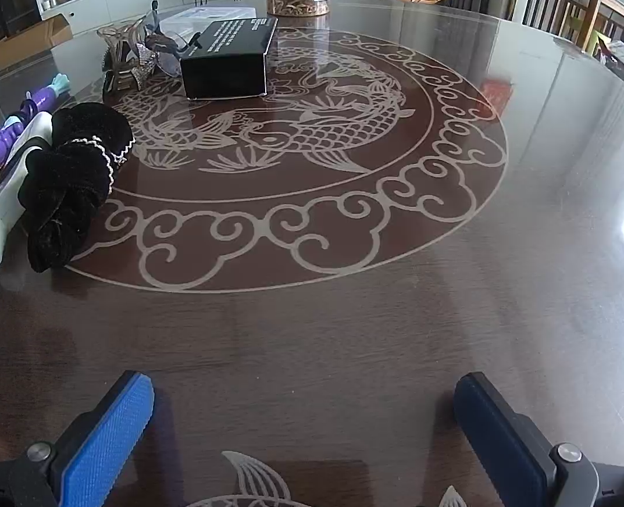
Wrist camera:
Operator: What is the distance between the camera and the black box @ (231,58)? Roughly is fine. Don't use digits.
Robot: one hundred ninety-eight millimetres
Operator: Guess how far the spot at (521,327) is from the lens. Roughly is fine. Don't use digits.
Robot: one hundred twenty-three millimetres
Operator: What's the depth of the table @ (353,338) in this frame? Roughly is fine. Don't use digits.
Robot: one hundred twenty millimetres
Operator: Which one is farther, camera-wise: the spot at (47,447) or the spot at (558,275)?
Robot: the spot at (558,275)
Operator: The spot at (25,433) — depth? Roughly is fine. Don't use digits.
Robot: eighty-nine millimetres
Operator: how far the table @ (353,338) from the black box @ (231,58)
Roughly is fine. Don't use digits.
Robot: one hundred eighty-three millimetres
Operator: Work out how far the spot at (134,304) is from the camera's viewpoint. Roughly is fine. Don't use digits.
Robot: one hundred twenty-six millimetres
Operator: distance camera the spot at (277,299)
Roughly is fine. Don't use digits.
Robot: one hundred twenty-nine millimetres
